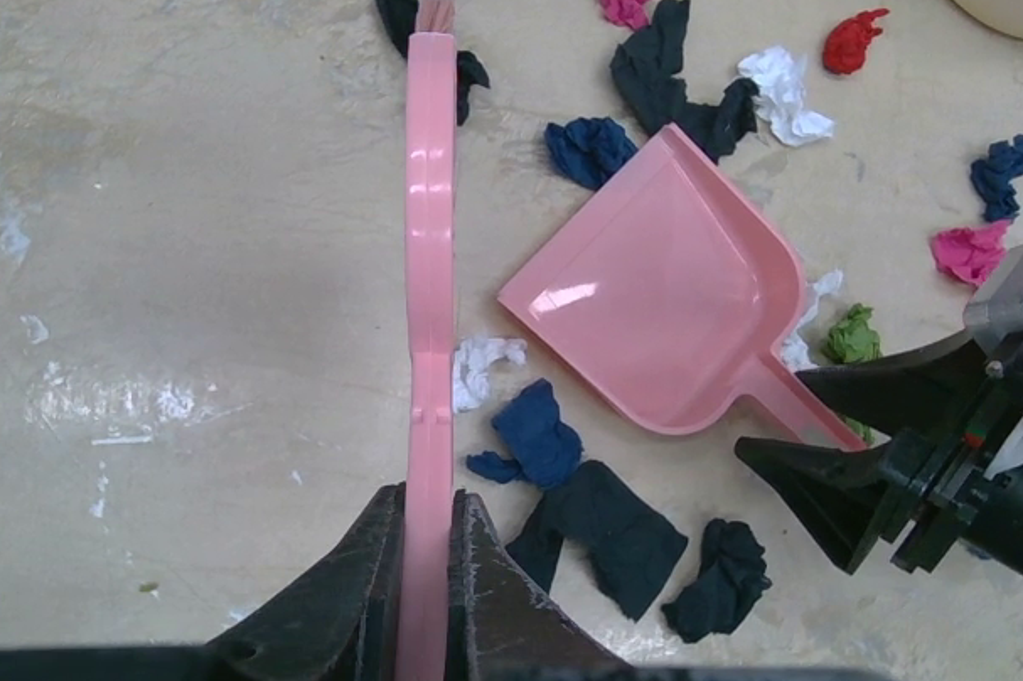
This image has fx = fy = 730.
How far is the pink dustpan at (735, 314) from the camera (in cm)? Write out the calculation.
True span ≈ 13.0 cm
Opposite edges: (631, 418), (795, 255)
Apparent span = √((795 − 631)² + (418 − 255)²) = 231 px
Depth = focal length × true span / apparent span = 730 × 13.0 / 231 = 41.1 cm
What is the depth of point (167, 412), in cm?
34.2
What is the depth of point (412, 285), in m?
0.14
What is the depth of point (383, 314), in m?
0.37
